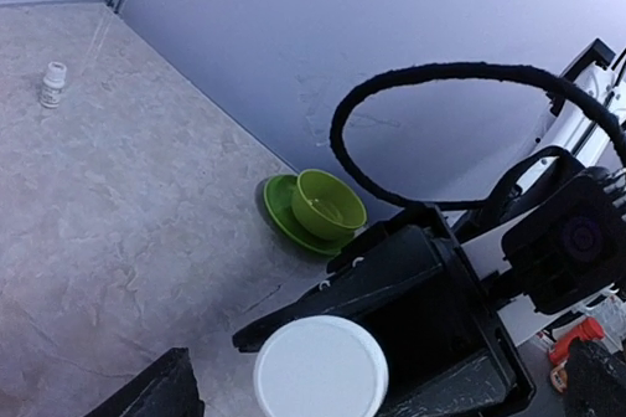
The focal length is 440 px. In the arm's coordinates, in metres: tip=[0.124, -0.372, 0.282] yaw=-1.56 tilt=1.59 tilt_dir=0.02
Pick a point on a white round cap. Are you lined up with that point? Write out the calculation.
White round cap: at (320, 374)
Going straight down, the gripper lands at: (381, 373)
Error right in the picture ≈ -0.014 m
Error up in the picture ≈ -0.006 m
Picture right, in the arm's axes = (cos(yaw), sin(yaw)) = (cos(-1.56), sin(-1.56)) = (0.011, -1.000)
Picture up, in the arm's axes = (-sin(yaw), cos(yaw)) = (1.000, 0.011)
Move = error right × picture right + error up × picture up = -0.014 × (0.011, -1.000) + (-0.006) × (1.000, 0.011) = (-0.006, 0.014) m
Target = tip + move = (0.124, -0.372) + (-0.006, 0.014) = (0.118, -0.358) m
Length of the move = √((-0.006)² + 0.014²) = 0.015 m
Lined up (within 0.02 m)? 0.015 < 0.02, so yes
